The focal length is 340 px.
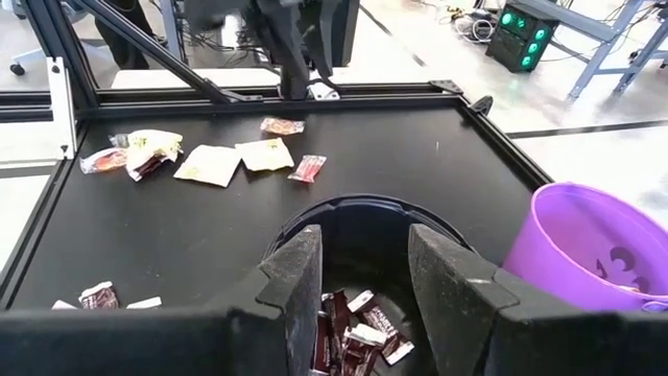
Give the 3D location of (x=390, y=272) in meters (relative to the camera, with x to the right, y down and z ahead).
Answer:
(0.064, 0.094, 0.372)

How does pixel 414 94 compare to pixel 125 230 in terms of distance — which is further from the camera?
pixel 414 94

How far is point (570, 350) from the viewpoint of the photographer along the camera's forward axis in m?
0.043

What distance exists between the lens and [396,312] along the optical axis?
0.364m

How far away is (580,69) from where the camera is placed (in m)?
3.274

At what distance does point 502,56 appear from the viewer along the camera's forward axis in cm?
333.2

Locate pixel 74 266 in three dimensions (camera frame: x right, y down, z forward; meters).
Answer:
(-0.286, 0.089, 0.372)

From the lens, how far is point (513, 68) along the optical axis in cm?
324.1

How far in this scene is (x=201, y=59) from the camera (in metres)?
2.240

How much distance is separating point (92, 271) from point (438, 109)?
2.197 ft

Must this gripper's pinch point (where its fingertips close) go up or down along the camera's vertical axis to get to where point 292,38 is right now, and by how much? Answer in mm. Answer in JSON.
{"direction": "up", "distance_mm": 162}

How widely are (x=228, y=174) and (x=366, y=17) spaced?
398.2 centimetres

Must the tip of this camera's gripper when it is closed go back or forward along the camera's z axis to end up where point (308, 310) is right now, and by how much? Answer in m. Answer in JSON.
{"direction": "back", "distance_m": 0.032}

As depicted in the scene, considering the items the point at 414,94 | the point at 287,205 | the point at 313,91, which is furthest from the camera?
the point at 414,94

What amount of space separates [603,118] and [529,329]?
3.496m

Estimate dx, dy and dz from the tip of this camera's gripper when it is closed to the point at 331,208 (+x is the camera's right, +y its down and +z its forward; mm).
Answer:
(-12, 2, 201)

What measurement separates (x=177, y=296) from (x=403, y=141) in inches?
17.56

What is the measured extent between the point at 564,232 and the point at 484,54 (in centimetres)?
360.3

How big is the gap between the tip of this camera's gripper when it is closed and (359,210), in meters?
0.218

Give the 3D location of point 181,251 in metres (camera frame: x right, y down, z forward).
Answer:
(-0.180, 0.077, 0.402)

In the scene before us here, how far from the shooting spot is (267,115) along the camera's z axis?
0.637 metres

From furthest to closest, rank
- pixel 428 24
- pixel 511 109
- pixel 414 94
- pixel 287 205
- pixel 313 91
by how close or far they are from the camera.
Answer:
1. pixel 428 24
2. pixel 511 109
3. pixel 414 94
4. pixel 313 91
5. pixel 287 205

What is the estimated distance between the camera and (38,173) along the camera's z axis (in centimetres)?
46.9

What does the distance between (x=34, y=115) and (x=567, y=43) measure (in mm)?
3982

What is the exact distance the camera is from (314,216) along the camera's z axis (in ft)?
0.995

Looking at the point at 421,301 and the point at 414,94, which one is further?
the point at 414,94
